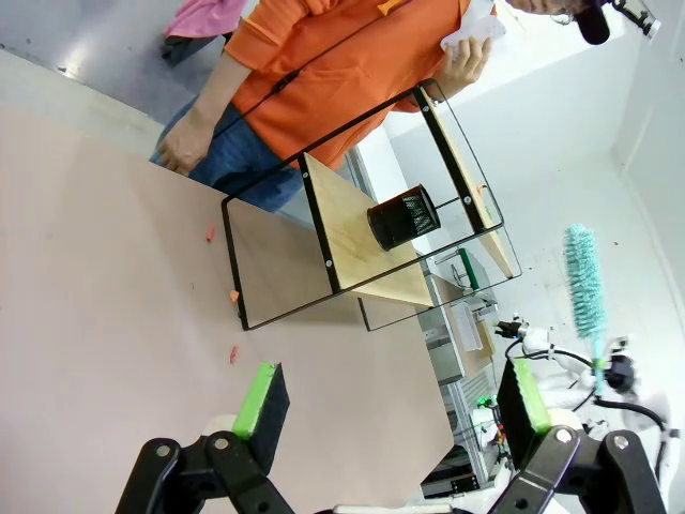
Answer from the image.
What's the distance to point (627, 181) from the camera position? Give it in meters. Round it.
2.92 m.

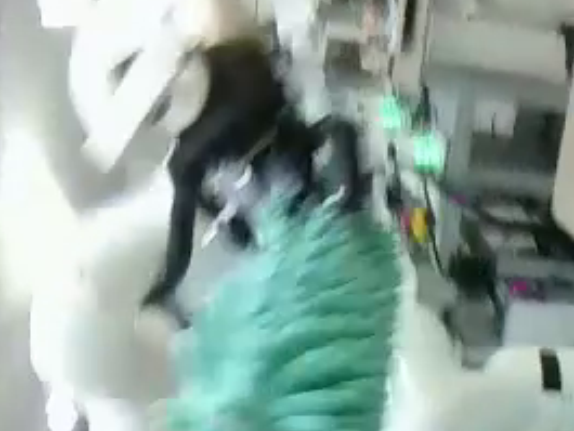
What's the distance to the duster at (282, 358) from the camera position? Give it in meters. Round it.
0.39 m.

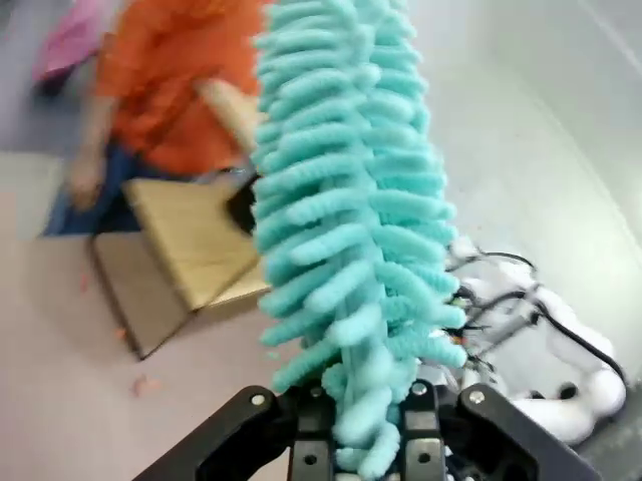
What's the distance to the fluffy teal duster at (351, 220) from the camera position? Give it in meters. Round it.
0.11 m.

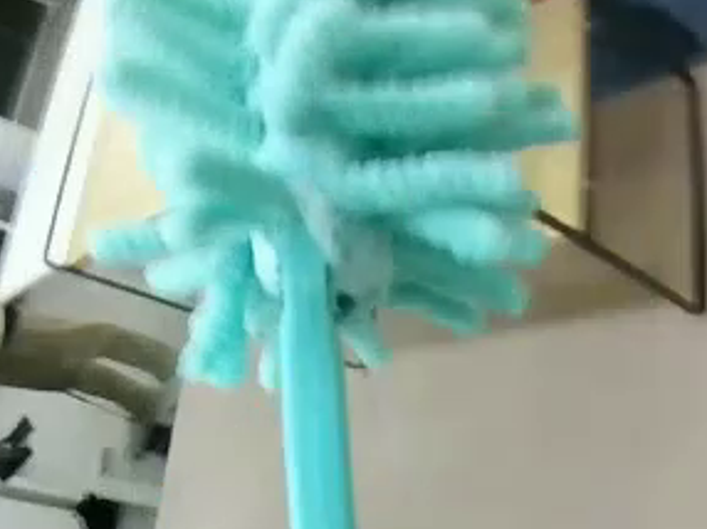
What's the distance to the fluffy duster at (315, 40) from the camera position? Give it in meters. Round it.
0.13 m.

